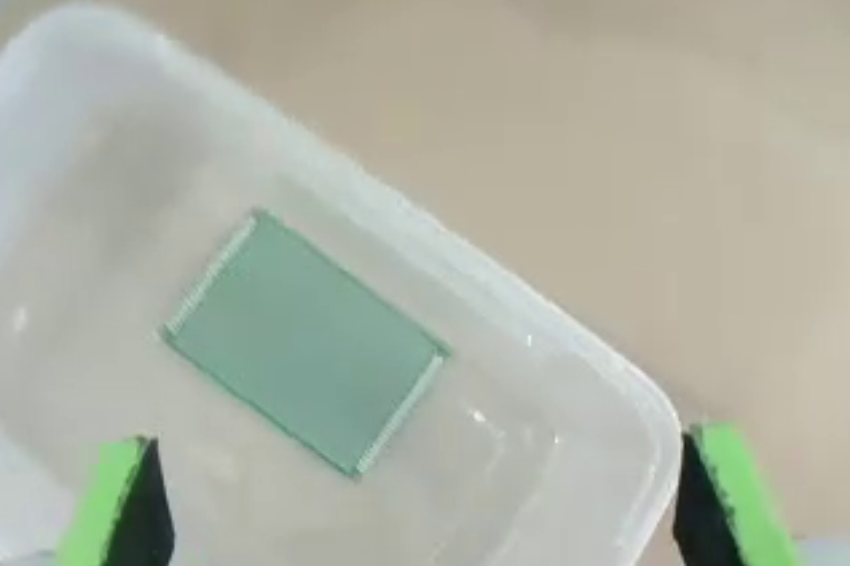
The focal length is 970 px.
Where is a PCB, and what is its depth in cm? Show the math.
Location: (307, 339)
Endpoints: (211, 274), (403, 416)
Apparent size = √((403 - 211)² + (416 - 274)²) = 239 px
True size ≈ 11.6 cm
Distance = focal length · true size / apparent size = 970 · 11.6 / 239 = 47.1 cm
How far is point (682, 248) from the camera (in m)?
0.497
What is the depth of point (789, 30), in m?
0.530
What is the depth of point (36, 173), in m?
0.449
